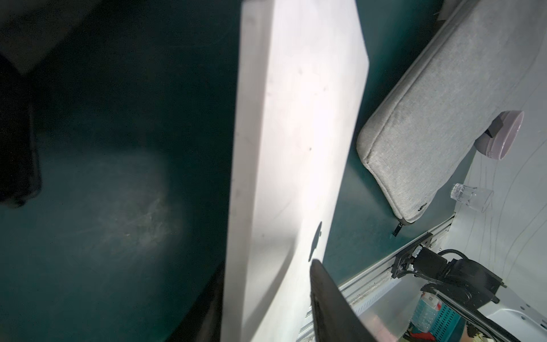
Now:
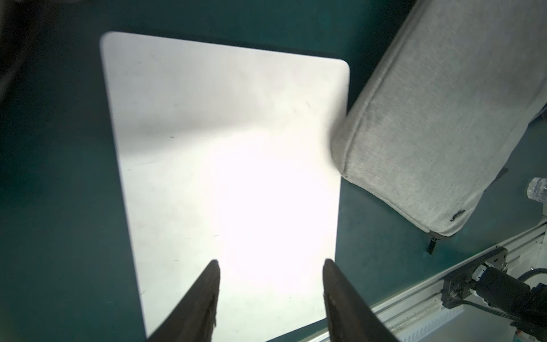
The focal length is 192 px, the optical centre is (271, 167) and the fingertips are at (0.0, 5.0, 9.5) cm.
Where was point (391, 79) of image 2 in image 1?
[417, 87]
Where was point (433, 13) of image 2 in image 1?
[454, 42]
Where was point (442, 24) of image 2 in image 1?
[458, 53]
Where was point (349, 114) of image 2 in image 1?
[378, 110]
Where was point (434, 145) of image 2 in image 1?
[427, 148]
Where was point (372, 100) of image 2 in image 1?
[400, 101]
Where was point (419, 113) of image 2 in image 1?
[427, 120]
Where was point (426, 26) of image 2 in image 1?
[448, 51]
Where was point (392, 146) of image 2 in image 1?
[405, 143]
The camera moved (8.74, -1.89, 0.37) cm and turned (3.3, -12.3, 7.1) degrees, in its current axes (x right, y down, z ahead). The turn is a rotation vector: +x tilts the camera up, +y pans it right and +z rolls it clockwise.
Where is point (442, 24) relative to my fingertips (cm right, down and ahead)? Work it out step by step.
Match in image 1: (458, 53)
Lens distortion: small
With the camera's turn undone = (458, 53) rotated by (-3.3, 12.3, -7.1) degrees = (528, 9)
Disparity in x = 528 − 442 = 86 px
Pixels from centre = 528 − 271 = 257 px
Depth = (focal length × move right − pixels from centre × move ahead) / disparity = (192 × 8.74 − 257 × 0.37) / 86 = (1678.08 − 95.09) / 86 = 1582.99 / 86 = 18.4 cm
Right of the camera ≈ 16.6 cm
Down from the camera ≈ -12.9 cm
From the fingertips = (right, down, depth) − fingertips = (16.6, -12.9, 18.4) − (0.0, 5.0, 9.5) = (16.6, -17.9, 8.9) cm
Between the fingers? no
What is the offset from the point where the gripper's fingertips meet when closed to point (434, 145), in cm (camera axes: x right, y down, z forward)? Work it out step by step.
Match in image 1: (427, 148)
Lens distortion: small
With the camera's turn undone = (427, 148) rotated by (-3.3, 12.3, -7.1) degrees = (505, 129)
Disparity in x = 505 − 434 = 71 px
Pixels from centre = 505 − 271 = 234 px
Depth = (focal length × move right − pixels from centre × move ahead) / disparity = (192 × 8.74 − 234 × 0.37) / 71 = (1678.08 − 86.58) / 71 = 1591.5 / 71 = 22.4 cm
Right of the camera ≈ 19.2 cm
Down from the camera ≈ -2.4 cm
From the fingertips = (right, down, depth) − fingertips = (19.2, -2.4, 22.4) − (0.0, 5.0, 9.5) = (19.2, -7.4, 12.9) cm
Between the fingers? no
